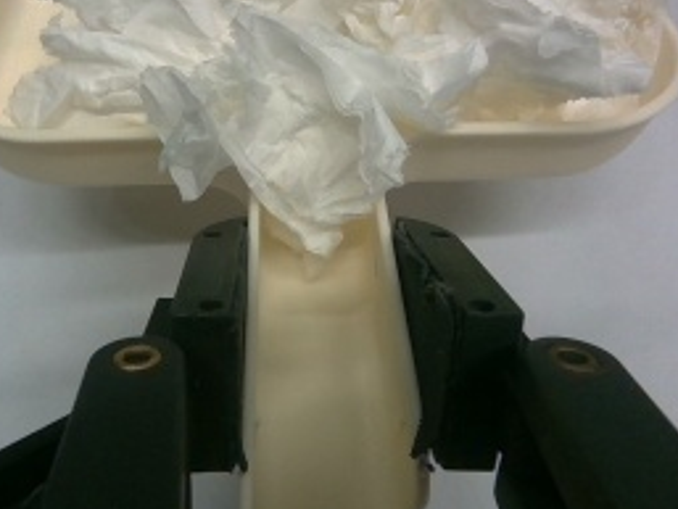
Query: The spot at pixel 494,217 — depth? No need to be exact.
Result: 186 mm
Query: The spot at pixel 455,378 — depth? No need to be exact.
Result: 75 mm
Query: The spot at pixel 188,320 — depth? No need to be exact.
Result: 72 mm
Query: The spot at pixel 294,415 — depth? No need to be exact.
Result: 89 mm
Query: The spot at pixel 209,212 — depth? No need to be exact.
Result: 181 mm
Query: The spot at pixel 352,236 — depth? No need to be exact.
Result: 103 mm
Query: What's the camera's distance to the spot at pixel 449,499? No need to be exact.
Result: 132 mm
